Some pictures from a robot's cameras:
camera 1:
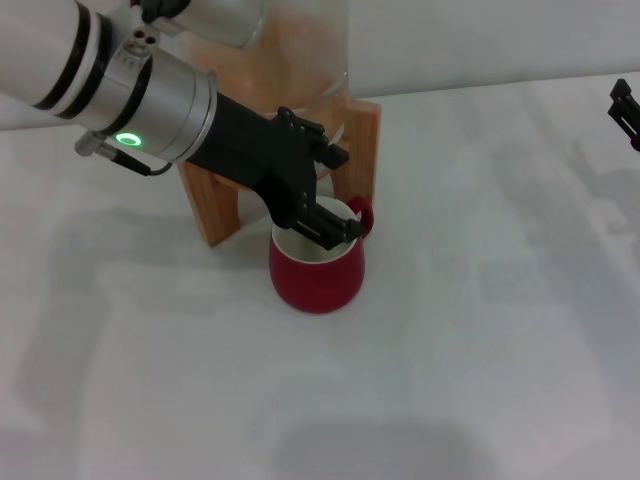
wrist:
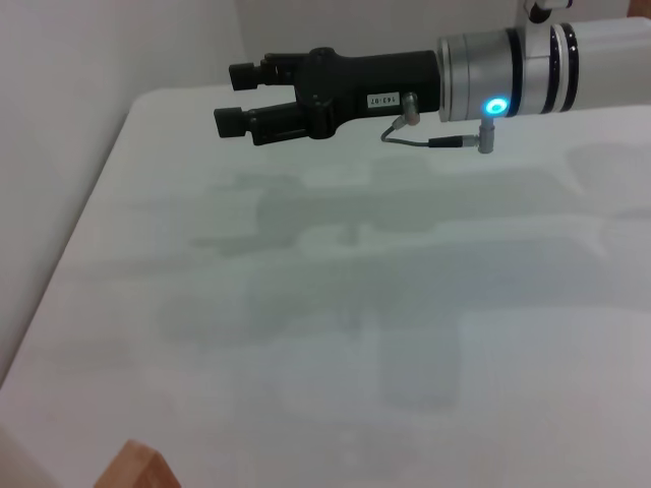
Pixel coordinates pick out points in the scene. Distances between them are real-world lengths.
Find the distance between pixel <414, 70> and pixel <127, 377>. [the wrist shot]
Just about 30.9 centimetres.

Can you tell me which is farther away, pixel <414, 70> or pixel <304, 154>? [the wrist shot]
My answer is pixel <304, 154>.

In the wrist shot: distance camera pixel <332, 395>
Roughly 45.1 centimetres.

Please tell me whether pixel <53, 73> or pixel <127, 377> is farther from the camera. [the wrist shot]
Pixel <53, 73> lies farther out.

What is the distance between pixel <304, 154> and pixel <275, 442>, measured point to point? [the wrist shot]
Looks like 31.9 centimetres.

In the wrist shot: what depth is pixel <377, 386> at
Roughly 45.2 centimetres.

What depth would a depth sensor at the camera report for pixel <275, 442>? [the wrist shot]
43.0 centimetres, roughly.

